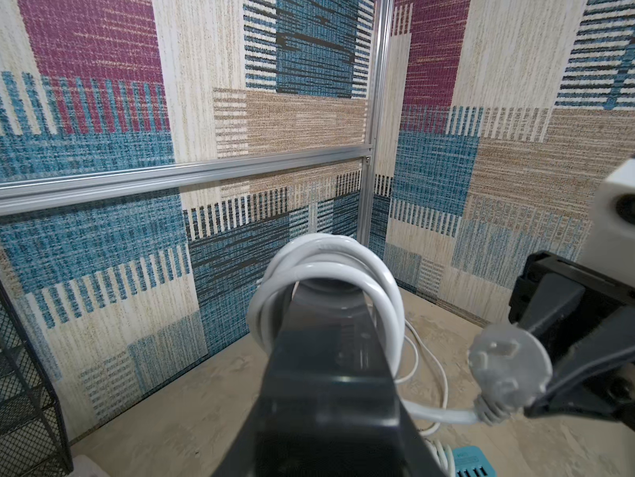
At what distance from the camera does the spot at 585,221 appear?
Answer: It's roughly 20.7 inches from the lens.
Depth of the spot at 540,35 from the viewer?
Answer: About 19.6 inches from the camera.
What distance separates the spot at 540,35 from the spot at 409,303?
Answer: Roughly 24.9 inches in a straight line.
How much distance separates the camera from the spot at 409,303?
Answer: It's about 30.0 inches away.
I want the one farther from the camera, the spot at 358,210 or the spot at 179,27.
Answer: That's the spot at 358,210.
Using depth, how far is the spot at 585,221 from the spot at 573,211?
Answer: That's roughly 1.1 inches.
